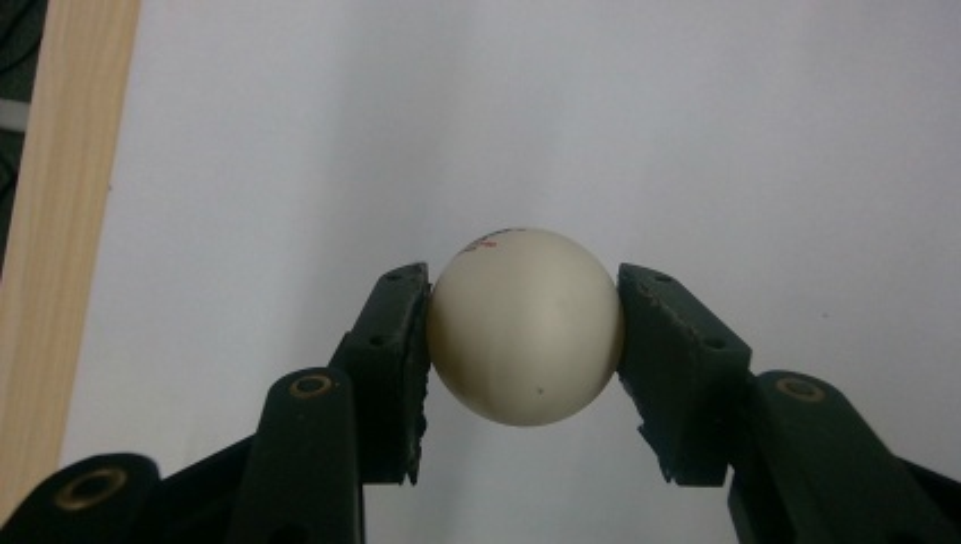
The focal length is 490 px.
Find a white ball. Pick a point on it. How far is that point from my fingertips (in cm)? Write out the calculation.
Where the fingertips would meet: pixel (522, 304), depth ~ 11.4 cm
White ball: pixel (524, 325), depth ~ 7.9 cm
Ahead = object depth - fingertip depth = 7.9 - 11.4 = -3.5 cm
Right of the fingertips ~ -0.2 cm
Down from the fingertips ~ 0.1 cm
Distance = sqrt(ahead**2 + right**2 + down**2) = sqrt((-3.5)**2 + (-0.2)**2 + 0.1**2) = 3.5 cm
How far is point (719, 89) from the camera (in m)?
0.217
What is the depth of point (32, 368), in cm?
31.3
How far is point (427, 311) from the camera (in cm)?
9.2
